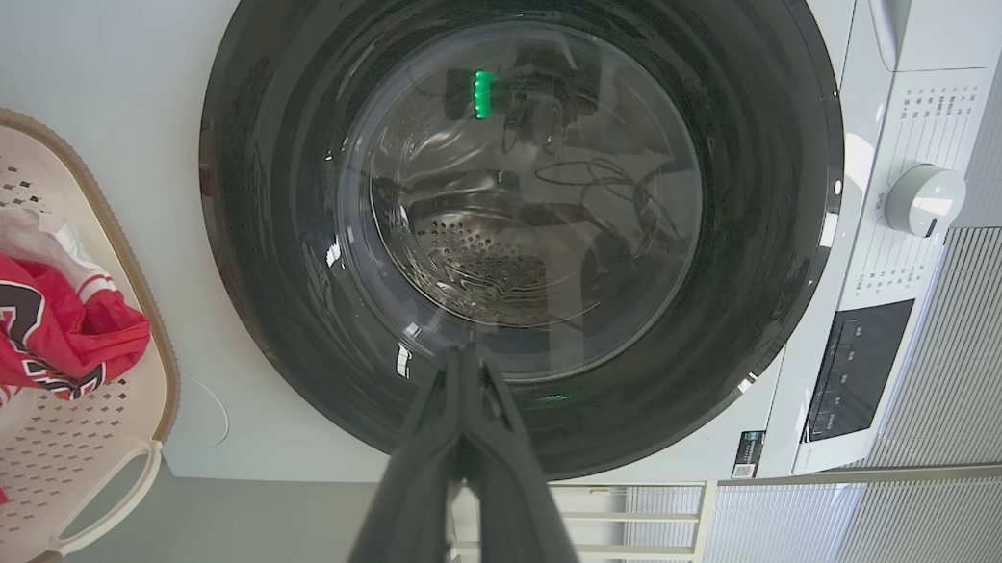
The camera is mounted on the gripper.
The real-world width of the white knob is close to 0.048 metres.
Relative to the camera, the white knob sits at a depth of 0.319 metres.
